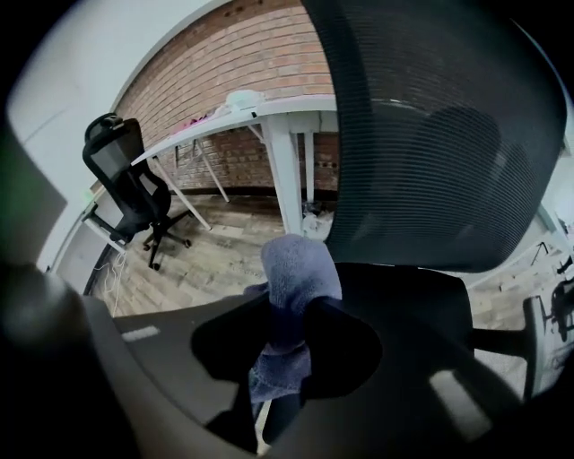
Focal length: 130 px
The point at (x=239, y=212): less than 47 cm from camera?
No.
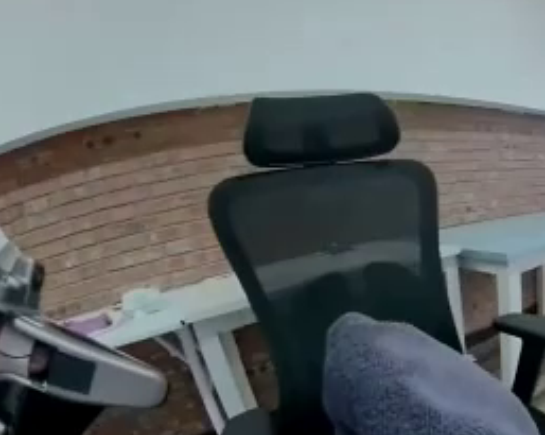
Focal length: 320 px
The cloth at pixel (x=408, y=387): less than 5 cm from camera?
No.
